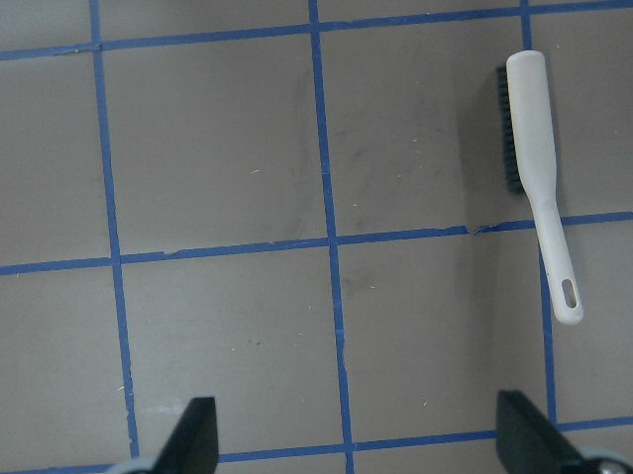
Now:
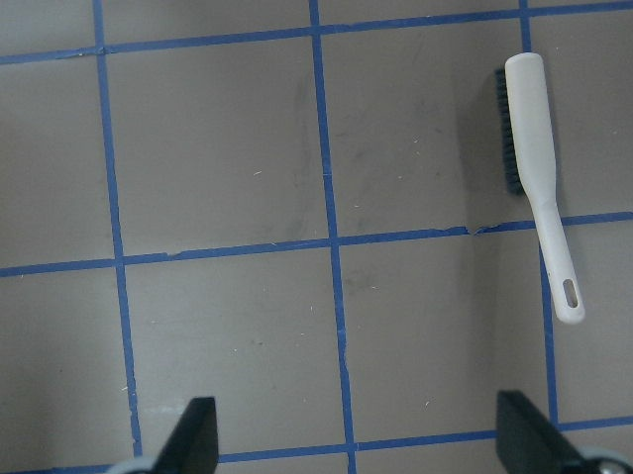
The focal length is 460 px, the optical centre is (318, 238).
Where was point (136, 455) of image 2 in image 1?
[133, 455]
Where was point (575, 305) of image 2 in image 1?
[573, 305]
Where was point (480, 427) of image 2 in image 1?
[480, 428]
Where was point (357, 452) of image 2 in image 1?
[355, 452]
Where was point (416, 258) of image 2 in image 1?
[415, 258]
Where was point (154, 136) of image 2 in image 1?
[151, 133]
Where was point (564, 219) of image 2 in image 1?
[563, 218]
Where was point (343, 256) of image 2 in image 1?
[341, 256]
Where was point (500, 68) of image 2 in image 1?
[502, 66]
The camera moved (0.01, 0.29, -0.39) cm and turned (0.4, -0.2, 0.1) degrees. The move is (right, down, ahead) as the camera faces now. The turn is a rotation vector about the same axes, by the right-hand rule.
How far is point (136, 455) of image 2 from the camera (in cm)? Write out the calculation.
In image 1: (133, 455)
Lens distortion: small
With the camera's turn undone = (133, 455) rotated by (-0.4, 0.2, -0.1) degrees = (135, 459)
Shift in y = 459 - 455 = 4 px, too small to triangulate
Depth: about 52.9 cm
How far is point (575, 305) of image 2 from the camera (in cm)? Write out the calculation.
In image 1: (573, 305)
Lens distortion: small
With the camera's turn undone = (573, 305) rotated by (-0.4, 0.2, -0.1) degrees = (575, 308)
Shift in y = 308 - 305 = 3 px, too small to triangulate
Depth: about 44.4 cm
